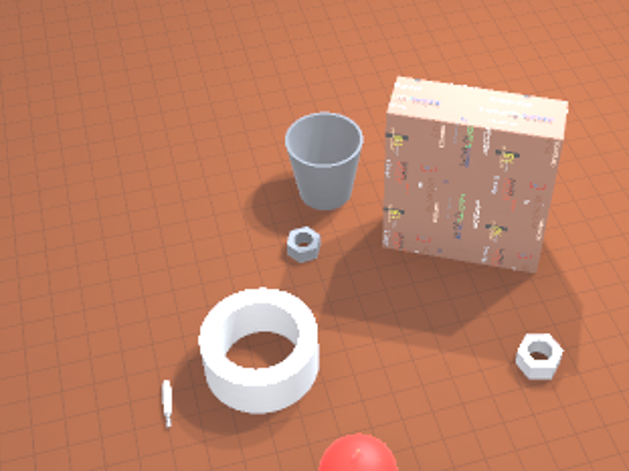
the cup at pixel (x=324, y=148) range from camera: 116 centimeters
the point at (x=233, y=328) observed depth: 102 centimeters
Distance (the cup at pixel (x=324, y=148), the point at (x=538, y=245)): 27 centimeters
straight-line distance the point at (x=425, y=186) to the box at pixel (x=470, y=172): 5 centimeters
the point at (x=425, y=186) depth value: 102 centimeters
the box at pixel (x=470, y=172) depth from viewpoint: 99 centimeters
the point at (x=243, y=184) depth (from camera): 118 centimeters
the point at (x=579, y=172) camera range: 118 centimeters
